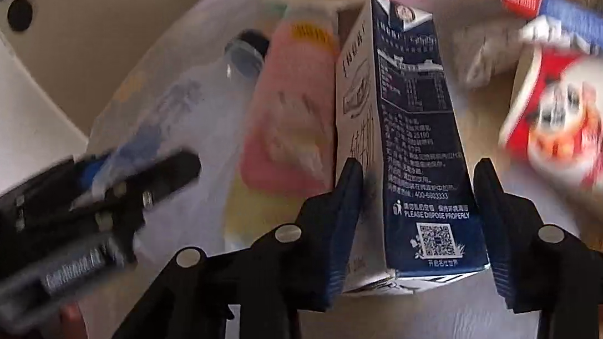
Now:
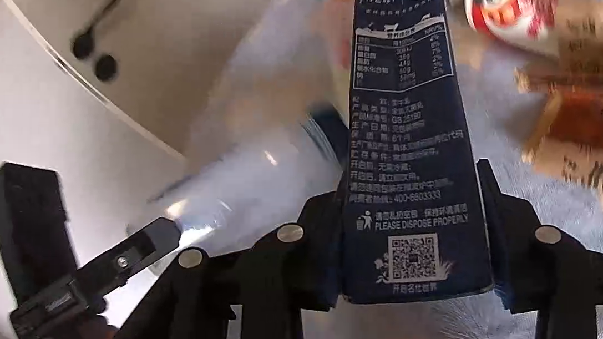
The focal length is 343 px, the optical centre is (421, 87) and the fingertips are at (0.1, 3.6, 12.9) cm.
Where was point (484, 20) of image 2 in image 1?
[527, 145]
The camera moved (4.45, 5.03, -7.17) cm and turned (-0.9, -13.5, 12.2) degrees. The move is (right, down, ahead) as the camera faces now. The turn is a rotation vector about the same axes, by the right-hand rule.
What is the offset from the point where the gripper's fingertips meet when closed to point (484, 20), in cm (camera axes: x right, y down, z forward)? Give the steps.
In image 1: (527, 145)
Lens distortion: small
With the camera's turn undone = (527, 145) rotated by (0.9, 13.5, -12.2) degrees = (634, 110)
Shift in x = 634 − 484 = 150 px
Pixels from centre = 634 − 421 = 213 px
Depth = (focal length × move right − pixels from centre × move ahead) / shift = (343 × 4.45 − 213 × (-7.17)) / 150 = (1526.35 − (-1527.21)) / 150 = 3053.56 / 150 = 20.4 cm
Right of the camera = (x − centre x) × depth / focal length = (484 − 421) × 20.4 / 343 = 3.7 cm
Down from the camera = (y − centre y) × depth / focal length = (20 − 87) × 20.4 / 343 = -4.0 cm
Offset = (right, down, depth) − fingertips = (3.7, -4.0, 20.4) − (0.1, 3.6, 12.9) = (3.6, -7.6, 7.5) cm
Between the fingers? no
